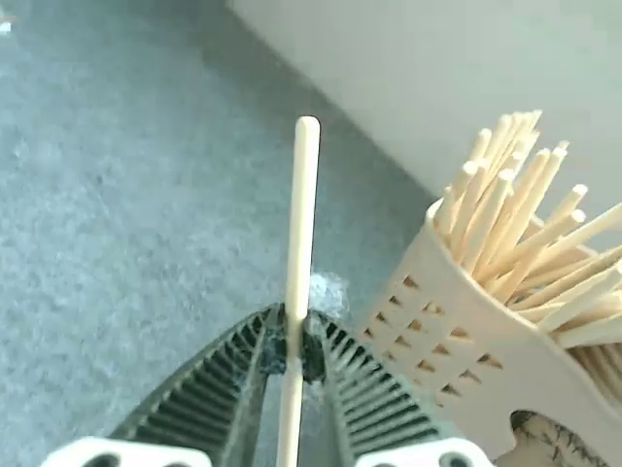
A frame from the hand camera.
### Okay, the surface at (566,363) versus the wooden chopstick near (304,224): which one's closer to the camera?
The wooden chopstick near (304,224).

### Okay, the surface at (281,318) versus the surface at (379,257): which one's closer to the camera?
The surface at (281,318).

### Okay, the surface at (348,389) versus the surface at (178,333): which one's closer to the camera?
The surface at (348,389).

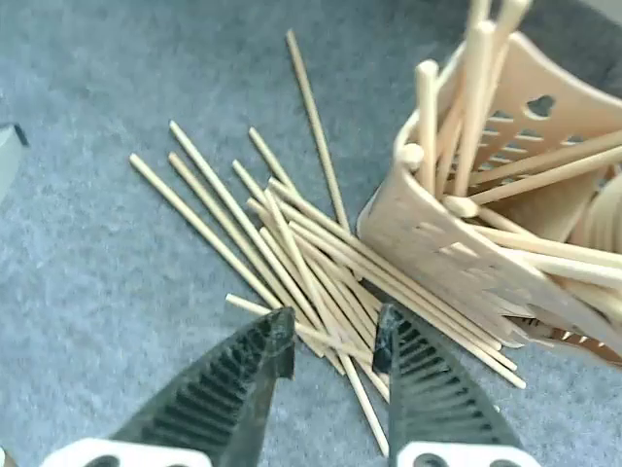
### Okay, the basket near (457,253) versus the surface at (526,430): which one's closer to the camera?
The basket near (457,253).

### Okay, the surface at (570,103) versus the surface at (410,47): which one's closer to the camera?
The surface at (570,103).

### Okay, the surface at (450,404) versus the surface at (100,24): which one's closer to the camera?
The surface at (450,404).

